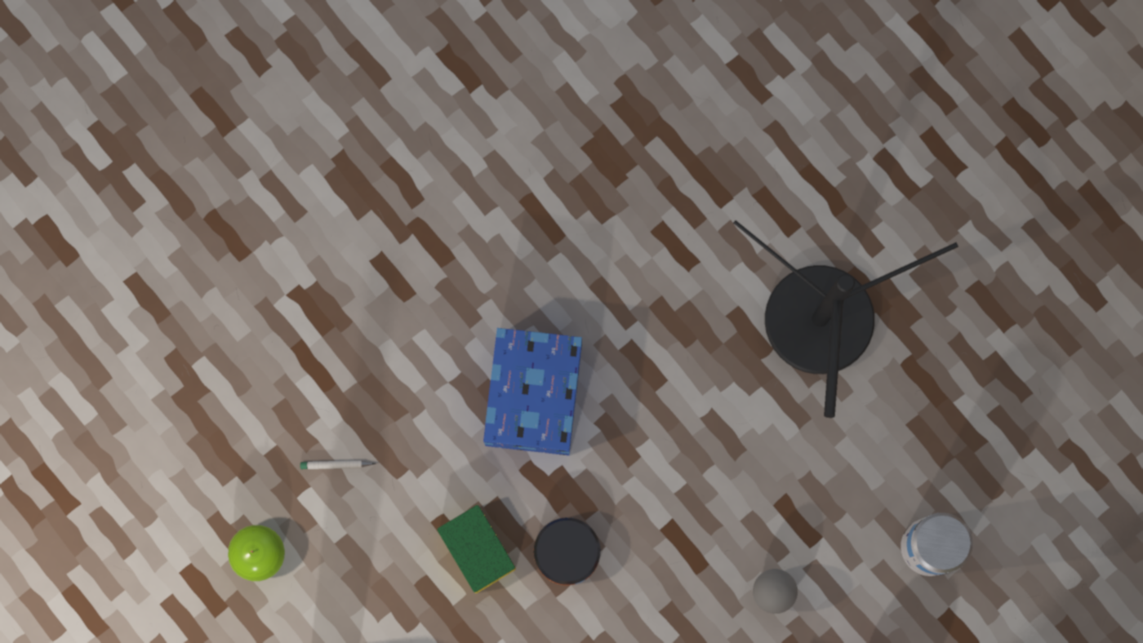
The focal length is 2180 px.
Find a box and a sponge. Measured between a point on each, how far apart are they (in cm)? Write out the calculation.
Box: pixel (532, 392), depth ≈ 275.4 cm
Sponge: pixel (476, 549), depth ≈ 275.6 cm
Offset in the image plane ≈ 21.2 cm
Depth offset = 275.6 − 275.4 = 0.2 cm
Distance = √(offset in the image plane² + depth offset²) = √(21.2² + 0.2²) = 21.2 cm
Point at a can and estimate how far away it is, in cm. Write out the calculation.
Position in the image: (567, 551)
Edge pixels: (567, 517), (567, 584)
Size in the image = 584 − 517 = 67 px
Physical size ≈ 8.4 cm
Depth = focal length × physical size ÷ size in the image = 2180 × 8.4 ÷ 67 = 273.3 cm
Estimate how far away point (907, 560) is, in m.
2.76
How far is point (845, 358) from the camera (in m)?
2.82
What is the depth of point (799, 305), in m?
2.83
